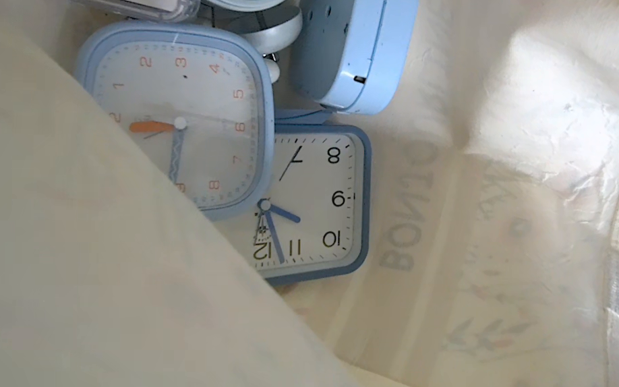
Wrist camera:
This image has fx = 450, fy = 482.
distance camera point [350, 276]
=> 280 millimetres
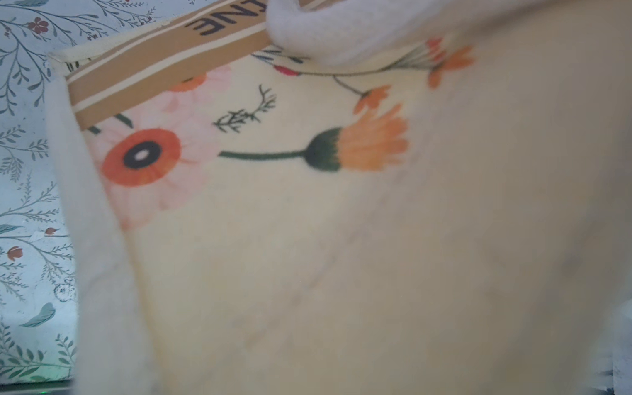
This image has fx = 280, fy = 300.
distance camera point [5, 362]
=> 211 millimetres
